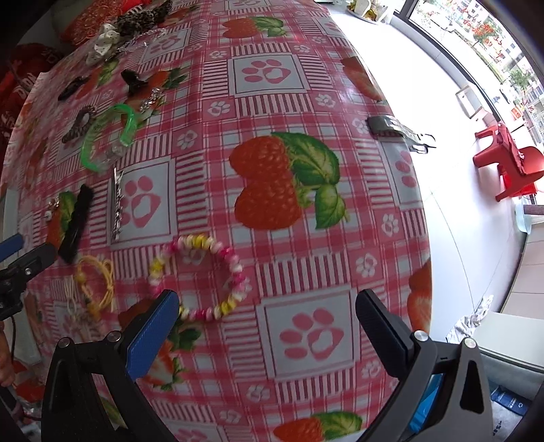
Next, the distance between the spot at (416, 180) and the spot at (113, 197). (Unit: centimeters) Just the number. 28.4
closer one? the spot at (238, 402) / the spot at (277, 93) spot at (238, 402)
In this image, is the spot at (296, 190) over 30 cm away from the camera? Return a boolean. False
